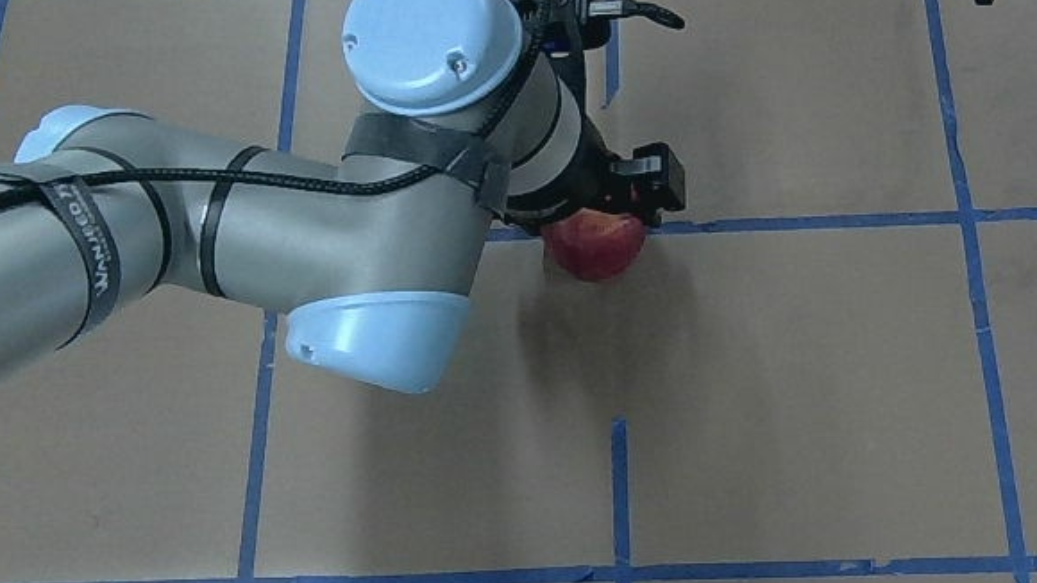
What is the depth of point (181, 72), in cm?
95.8
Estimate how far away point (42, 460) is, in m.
0.836
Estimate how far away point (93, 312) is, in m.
0.526
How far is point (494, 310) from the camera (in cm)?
86.4
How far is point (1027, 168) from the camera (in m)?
0.884
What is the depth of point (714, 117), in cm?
91.6
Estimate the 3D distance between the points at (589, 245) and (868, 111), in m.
0.240
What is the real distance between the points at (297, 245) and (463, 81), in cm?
10.5
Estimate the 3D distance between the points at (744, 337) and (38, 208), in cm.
48.2
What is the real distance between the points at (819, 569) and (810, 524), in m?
0.030
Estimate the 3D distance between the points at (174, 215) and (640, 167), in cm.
28.7
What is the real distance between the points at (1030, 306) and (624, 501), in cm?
30.4
